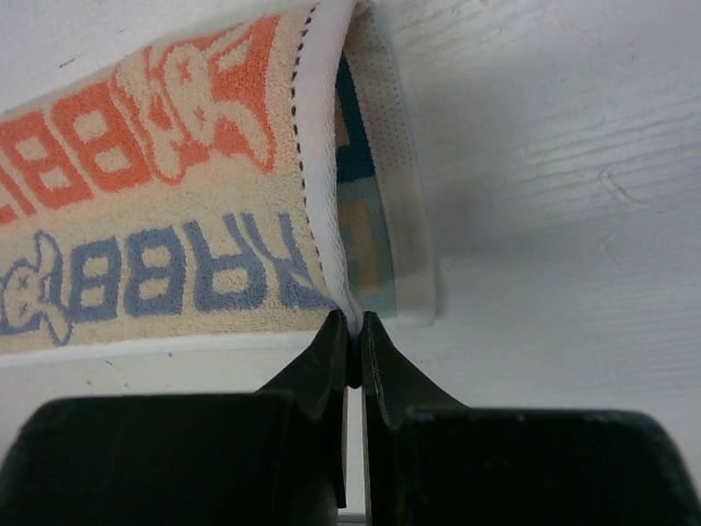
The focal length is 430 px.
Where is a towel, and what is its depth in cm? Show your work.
Position in the image: (222, 183)
Edge pixels: (197, 32), (218, 332)
Apparent size = √((218 − 197)² + (332 − 32)²) = 301 px
Physical size ≈ 11.8 cm
Distance from the camera = focal length × physical size ÷ apparent size = 430 × 11.8 ÷ 301 = 16.9 cm
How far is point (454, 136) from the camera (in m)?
0.146
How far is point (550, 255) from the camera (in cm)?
15.4
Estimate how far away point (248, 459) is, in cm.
3.1
